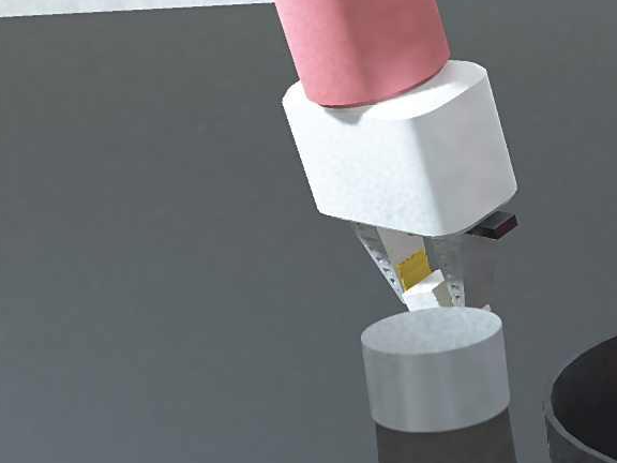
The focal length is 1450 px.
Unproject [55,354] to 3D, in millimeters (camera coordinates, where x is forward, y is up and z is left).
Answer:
(1104, -93, 192)

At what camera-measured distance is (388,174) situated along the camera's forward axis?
0.598 metres

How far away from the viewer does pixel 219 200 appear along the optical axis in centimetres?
155.3

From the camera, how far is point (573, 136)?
1626mm

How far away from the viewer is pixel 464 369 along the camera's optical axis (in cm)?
29.3

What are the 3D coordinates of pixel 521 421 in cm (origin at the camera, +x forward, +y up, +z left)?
(84.8, -11.2, -12.5)

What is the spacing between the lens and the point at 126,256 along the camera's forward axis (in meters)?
1.370

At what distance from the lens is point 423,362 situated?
292 millimetres

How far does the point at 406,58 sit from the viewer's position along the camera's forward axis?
583 mm

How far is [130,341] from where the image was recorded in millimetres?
1109

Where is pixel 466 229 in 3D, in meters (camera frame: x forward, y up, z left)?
(0.598, 0.001, -0.065)

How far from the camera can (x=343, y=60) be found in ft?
1.906
